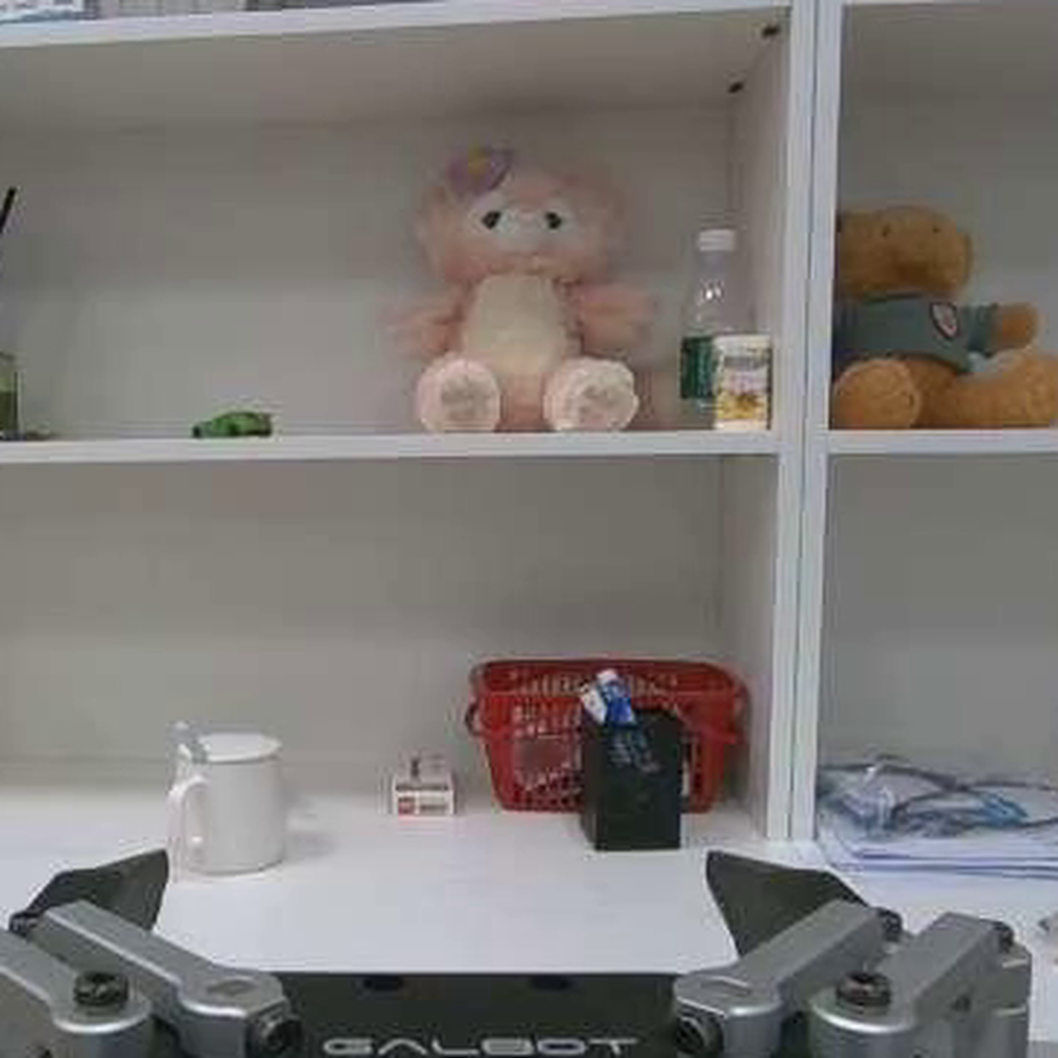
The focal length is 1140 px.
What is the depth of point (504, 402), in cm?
102.8
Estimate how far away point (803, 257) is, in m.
0.907
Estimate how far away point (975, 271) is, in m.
1.120
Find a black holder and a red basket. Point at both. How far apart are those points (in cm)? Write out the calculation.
Black holder: at (626, 762), depth ≈ 94.2 cm
Red basket: at (524, 713), depth ≈ 103.9 cm
Difference in the image plane ≈ 7.9 cm
Depth difference = 103.9 - 94.2 = 9.7 cm
Distance = √(difference in the image plane² + depth difference²) = √(7.9² + 9.7²) = 12.5 cm
